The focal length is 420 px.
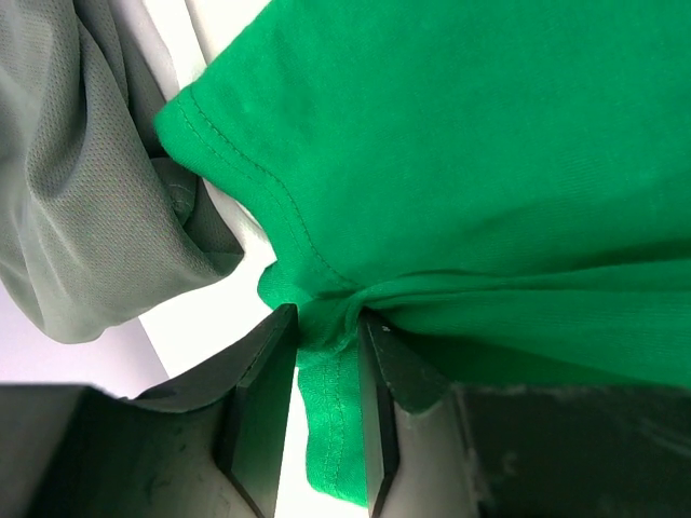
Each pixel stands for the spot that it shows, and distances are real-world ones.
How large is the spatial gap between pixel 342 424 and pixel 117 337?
258mm

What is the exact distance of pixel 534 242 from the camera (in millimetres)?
103

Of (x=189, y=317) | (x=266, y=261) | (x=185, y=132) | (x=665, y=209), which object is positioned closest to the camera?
(x=665, y=209)

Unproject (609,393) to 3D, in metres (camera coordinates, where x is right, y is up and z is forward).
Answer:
(0.022, -0.010, 0.034)

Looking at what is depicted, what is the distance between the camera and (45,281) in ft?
0.584

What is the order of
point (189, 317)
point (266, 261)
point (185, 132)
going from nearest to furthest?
point (185, 132) < point (266, 261) < point (189, 317)

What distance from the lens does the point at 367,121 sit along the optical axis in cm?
11.2

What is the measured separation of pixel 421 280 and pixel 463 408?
8.9 cm

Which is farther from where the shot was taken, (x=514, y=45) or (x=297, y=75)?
(x=297, y=75)

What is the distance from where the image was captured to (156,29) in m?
0.142

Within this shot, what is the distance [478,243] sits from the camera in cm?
11.1

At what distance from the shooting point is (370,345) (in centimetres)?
10.3

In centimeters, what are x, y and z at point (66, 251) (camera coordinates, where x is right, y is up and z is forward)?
(-9.5, 0.5, 14.5)

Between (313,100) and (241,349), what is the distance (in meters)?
0.070

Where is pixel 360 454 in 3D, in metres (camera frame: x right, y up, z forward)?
(0.007, -0.072, 0.159)

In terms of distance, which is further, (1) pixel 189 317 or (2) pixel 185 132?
(1) pixel 189 317

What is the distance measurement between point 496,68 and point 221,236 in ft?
0.345

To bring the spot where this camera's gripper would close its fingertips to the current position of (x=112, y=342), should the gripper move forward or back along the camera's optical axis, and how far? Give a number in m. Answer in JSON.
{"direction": "forward", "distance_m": 0.189}

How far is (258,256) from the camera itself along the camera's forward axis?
0.161 m

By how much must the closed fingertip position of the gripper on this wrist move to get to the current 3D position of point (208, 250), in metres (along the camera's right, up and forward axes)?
(-0.042, 0.022, 0.001)

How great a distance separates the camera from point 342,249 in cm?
13.2

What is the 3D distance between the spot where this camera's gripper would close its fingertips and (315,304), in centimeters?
0.6

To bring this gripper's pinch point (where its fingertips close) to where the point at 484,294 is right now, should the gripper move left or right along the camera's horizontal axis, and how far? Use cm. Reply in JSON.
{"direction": "right", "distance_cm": 4.3}

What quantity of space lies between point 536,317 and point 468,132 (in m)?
0.049

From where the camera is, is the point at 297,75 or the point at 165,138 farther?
the point at 165,138

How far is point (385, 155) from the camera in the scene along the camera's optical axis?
11.3cm

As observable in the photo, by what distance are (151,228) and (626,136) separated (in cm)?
12.9
